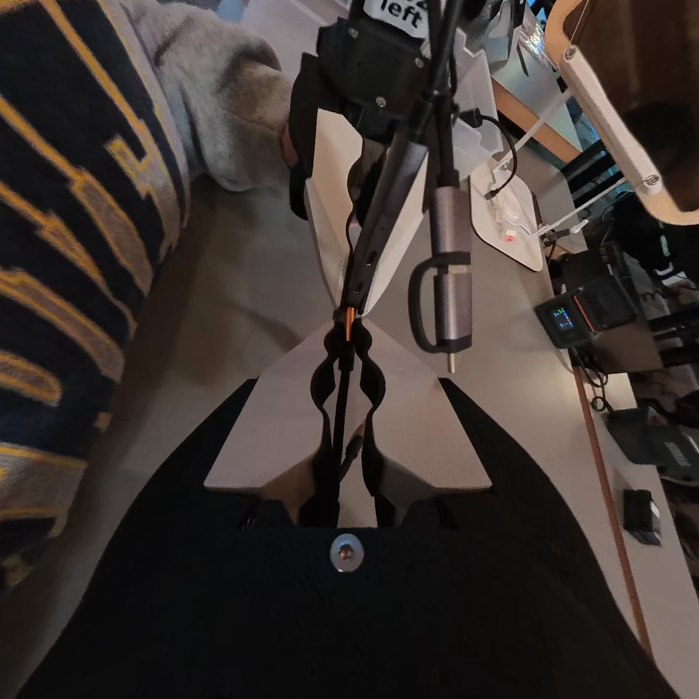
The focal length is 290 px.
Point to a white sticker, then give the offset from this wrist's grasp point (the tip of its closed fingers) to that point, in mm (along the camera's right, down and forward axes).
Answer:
(397, 15), offset (26, -165, 4)

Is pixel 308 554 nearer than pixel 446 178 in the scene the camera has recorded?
Yes

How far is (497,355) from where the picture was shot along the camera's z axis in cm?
38.2

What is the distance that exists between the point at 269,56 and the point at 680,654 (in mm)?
761

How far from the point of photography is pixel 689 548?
174.8 cm

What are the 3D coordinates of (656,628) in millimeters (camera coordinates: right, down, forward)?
(372, 338, 355)

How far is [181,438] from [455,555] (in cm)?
20.1

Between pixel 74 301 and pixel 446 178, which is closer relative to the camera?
pixel 446 178

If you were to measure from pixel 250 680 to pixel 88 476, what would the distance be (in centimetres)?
19.7

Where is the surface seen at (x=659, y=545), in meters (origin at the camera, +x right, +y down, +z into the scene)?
(0.436, 0.276, 0.412)

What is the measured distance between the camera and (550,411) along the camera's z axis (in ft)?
1.297

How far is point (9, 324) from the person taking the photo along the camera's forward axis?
8.9cm

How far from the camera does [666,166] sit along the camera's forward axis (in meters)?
0.356

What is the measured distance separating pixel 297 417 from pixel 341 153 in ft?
0.453

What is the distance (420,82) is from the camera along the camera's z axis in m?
0.168

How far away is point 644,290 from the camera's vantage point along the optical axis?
1820 millimetres

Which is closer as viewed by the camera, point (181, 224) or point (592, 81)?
point (181, 224)

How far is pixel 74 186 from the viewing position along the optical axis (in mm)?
105
